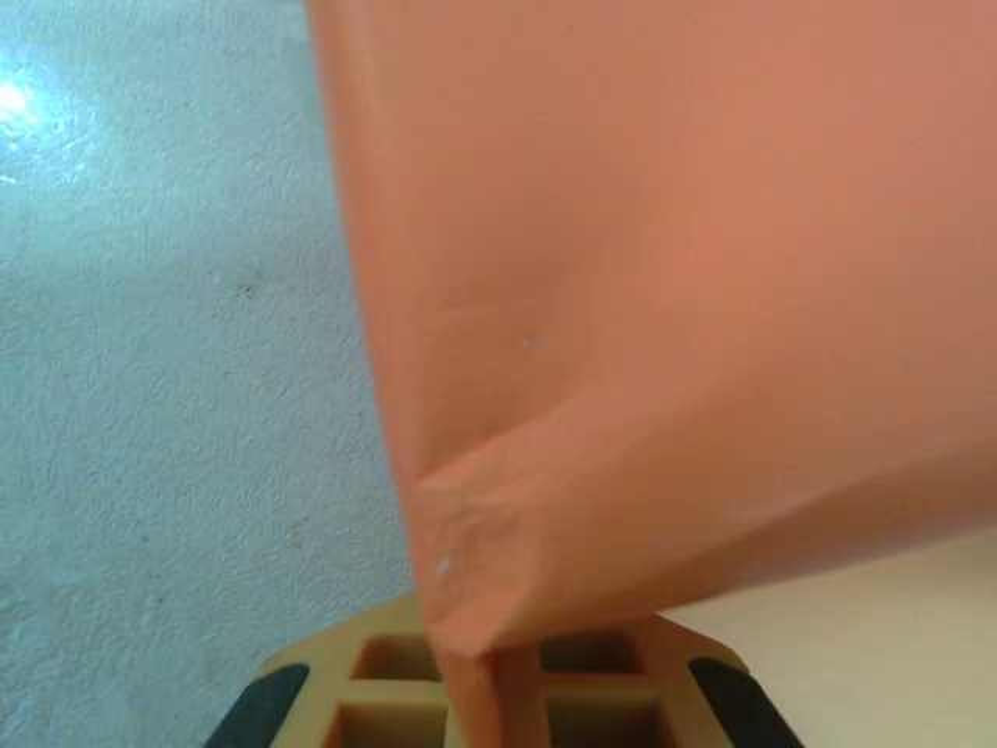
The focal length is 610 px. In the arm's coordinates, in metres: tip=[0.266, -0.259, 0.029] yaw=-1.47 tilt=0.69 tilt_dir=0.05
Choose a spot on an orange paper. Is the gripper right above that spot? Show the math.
Orange paper: pixel (679, 179)
Where the gripper would land: (494, 582)
Gap right in the picture ≈ 0.035 m
Gap up in the picture ≈ 0.074 m
Picture right, in the arm's axes = (cos(yaw), sin(yaw)) = (cos(-1.47), sin(-1.47)) = (0.101, -0.995)
Picture up, in the arm's axes = (-sin(yaw), cos(yaw)) = (0.995, 0.101)
Move = gap right · picture right + gap up · picture up = 0.035 · (0.101, -0.995) + 0.074 · (0.995, 0.101) = (0.077, -0.027) m
New position = tip + move = (0.266, -0.259) + (0.077, -0.027) = (0.343, -0.286) m
Distance to move = √(0.077² + (-0.027)²) = 0.082 m
Lined up (within 0.02 m)? 0.082 ≥ 0.02, so no
